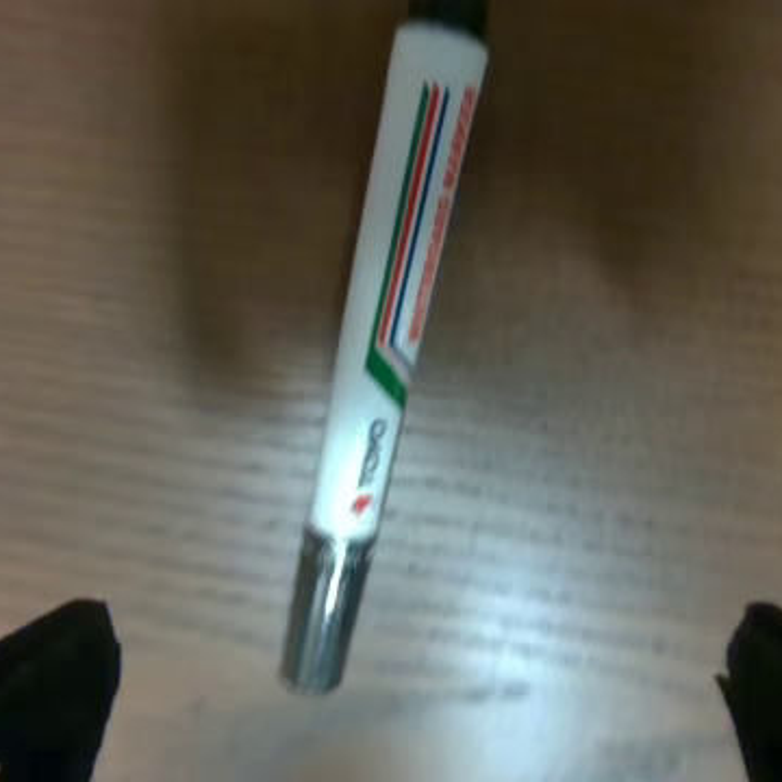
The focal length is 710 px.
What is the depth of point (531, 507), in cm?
15.2
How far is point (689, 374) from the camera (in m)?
0.14
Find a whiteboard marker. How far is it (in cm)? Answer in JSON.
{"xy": [439, 46], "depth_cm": 11.3}
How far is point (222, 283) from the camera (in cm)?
14.0
